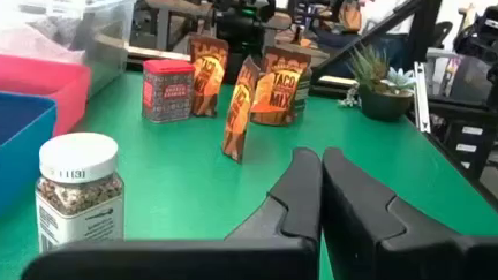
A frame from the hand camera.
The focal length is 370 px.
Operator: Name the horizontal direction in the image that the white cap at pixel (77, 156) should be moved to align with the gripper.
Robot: right
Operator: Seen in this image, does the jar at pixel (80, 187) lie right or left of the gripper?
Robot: left
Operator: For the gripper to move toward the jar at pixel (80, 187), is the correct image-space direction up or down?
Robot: down
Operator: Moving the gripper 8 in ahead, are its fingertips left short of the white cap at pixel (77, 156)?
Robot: no
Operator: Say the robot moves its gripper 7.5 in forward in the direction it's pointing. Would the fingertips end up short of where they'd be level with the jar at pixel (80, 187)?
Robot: no
